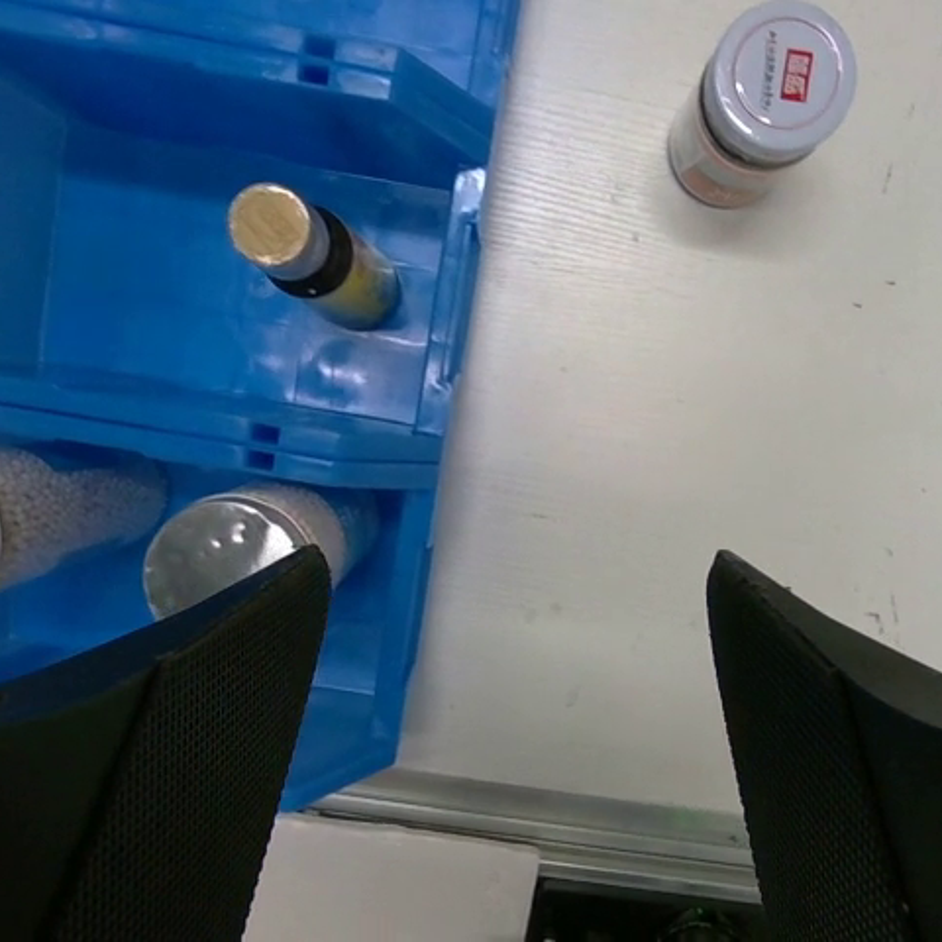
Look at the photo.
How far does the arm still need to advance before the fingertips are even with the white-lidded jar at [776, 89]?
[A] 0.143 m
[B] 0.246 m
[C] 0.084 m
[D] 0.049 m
B
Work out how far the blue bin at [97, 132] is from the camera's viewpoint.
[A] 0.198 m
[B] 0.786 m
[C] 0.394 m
C
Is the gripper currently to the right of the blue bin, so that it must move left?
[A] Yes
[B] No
A
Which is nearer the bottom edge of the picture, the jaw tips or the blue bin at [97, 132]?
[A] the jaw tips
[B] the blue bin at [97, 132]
A
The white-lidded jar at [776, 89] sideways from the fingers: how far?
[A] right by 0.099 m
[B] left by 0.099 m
A
